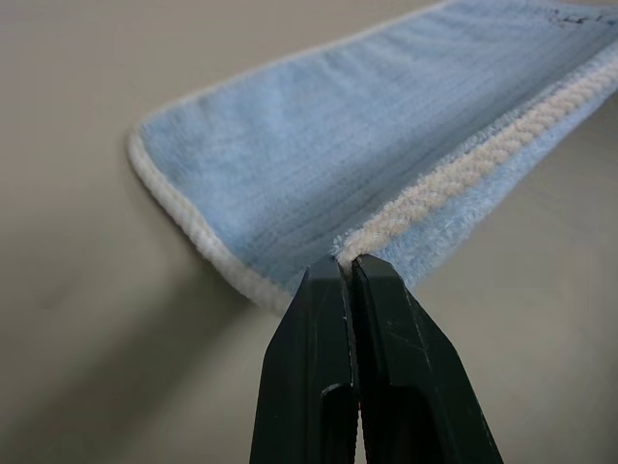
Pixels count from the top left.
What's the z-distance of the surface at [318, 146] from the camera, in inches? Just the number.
8.6

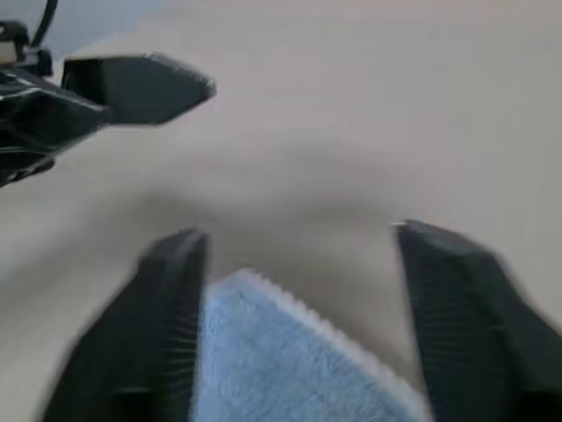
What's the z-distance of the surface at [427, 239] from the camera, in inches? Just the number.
3.6

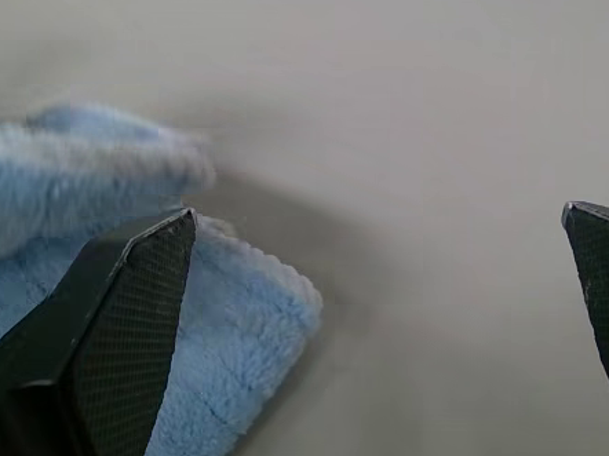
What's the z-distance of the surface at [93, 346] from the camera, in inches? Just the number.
2.6

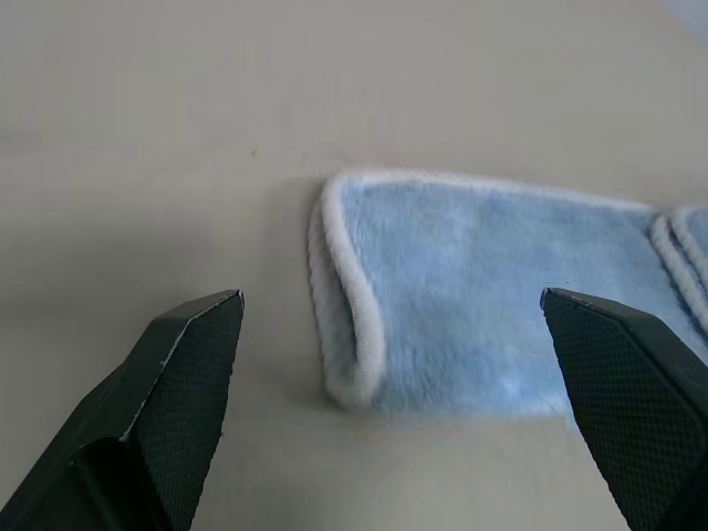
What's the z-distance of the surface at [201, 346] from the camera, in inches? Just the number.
3.1

